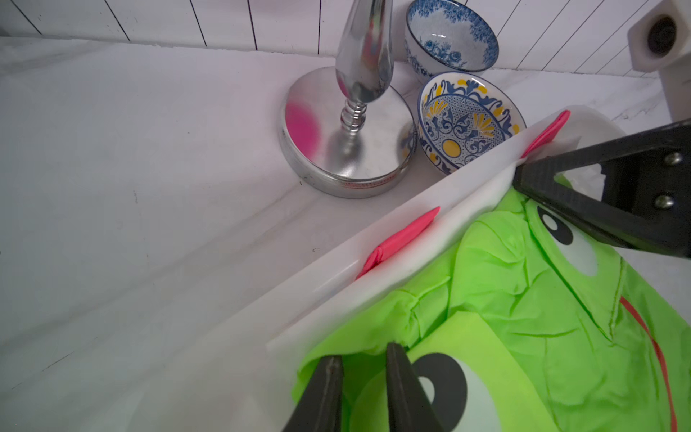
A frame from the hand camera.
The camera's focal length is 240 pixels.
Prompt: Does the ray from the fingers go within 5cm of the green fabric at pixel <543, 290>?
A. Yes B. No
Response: B

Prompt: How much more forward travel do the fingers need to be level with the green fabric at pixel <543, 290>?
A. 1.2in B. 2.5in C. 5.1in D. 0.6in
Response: A

